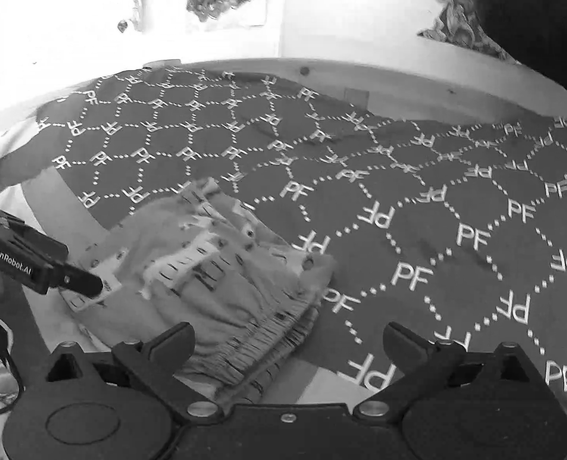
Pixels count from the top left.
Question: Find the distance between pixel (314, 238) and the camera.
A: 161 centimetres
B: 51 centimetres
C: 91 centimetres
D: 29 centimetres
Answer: D: 29 centimetres

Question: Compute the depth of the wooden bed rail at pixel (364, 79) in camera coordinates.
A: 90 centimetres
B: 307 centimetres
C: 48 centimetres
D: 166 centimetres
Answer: C: 48 centimetres

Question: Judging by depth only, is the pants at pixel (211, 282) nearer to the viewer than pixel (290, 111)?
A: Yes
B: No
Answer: A: Yes

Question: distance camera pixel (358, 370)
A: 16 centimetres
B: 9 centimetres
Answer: A: 16 centimetres

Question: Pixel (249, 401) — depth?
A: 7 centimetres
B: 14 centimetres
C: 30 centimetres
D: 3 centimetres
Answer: B: 14 centimetres

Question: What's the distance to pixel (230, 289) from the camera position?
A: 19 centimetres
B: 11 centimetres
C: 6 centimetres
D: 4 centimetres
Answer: A: 19 centimetres

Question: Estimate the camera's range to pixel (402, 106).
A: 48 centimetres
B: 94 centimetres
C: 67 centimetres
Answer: A: 48 centimetres

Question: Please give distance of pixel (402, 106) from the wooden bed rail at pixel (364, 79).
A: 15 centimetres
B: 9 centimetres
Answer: B: 9 centimetres

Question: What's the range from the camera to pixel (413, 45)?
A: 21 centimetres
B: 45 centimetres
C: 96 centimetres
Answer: B: 45 centimetres

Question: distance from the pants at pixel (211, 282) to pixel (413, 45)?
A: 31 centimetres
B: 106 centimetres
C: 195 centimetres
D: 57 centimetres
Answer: D: 57 centimetres

